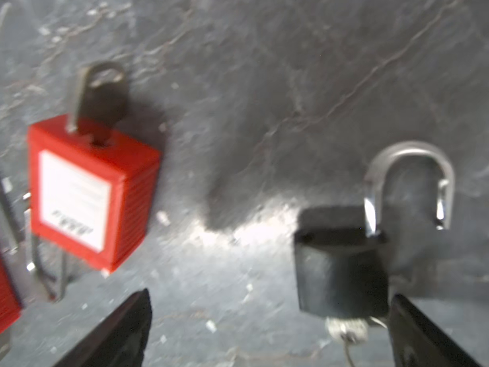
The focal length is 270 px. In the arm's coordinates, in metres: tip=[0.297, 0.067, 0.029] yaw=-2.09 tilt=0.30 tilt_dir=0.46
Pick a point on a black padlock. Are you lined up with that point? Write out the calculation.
Black padlock: at (341, 265)
Where the gripper would land: (276, 269)
Offset right in the image ≈ 0.024 m
Offset up in the image ≈ 0.016 m
Image right, in the arm's axes = (cos(yaw), sin(yaw)) = (cos(-2.09), sin(-2.09)) = (-0.496, -0.868)
Image up, in the arm's axes = (-sin(yaw), cos(yaw)) = (0.868, -0.496)
Move = offset right × image right + offset up × image up = 0.024 × (-0.496, -0.868) + 0.016 × (0.868, -0.496) = (0.002, -0.029) m
Target = tip + move = (0.297, 0.067) + (0.002, -0.029) = (0.299, 0.038) m
Distance to move = √(0.002² + (-0.029)²) = 0.029 m
Lined up (within 0.02 m)? 0.029 ≥ 0.02, so no
